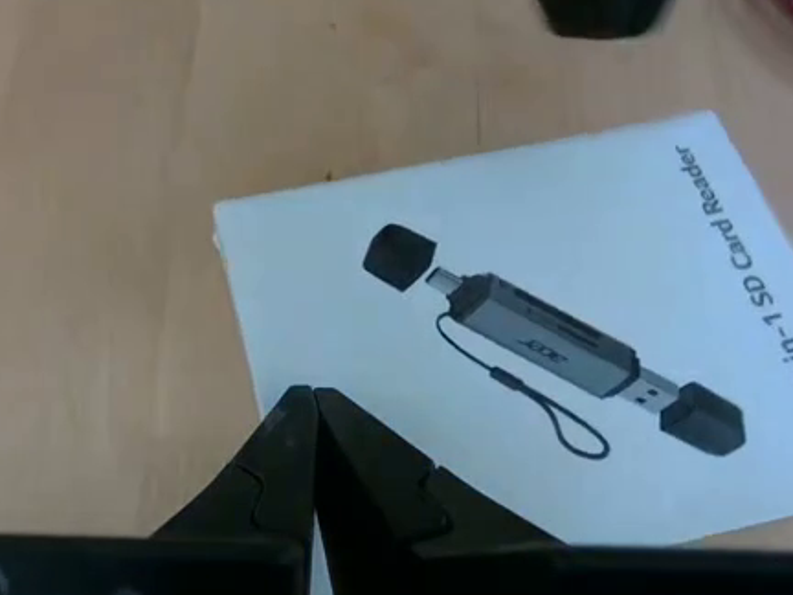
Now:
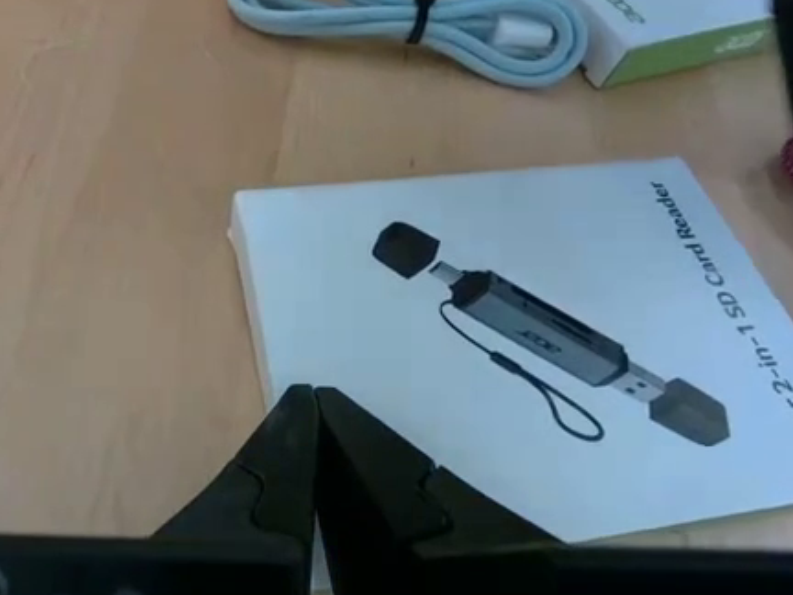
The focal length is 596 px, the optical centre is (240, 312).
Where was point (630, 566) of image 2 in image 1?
on the gripper
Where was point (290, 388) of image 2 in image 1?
on the gripper
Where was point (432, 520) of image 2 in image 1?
on the gripper
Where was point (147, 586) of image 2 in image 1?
on the gripper
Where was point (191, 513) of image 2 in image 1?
on the gripper
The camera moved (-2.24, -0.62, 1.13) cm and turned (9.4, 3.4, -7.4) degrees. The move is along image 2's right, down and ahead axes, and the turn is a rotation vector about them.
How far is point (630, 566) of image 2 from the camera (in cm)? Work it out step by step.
Same point in image 1: it moves with the camera, so can't triangulate
Depth ~ 3.4 cm
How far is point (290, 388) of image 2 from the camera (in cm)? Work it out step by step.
Same point in image 1: it moves with the camera, so can't triangulate
Depth ~ 10.6 cm
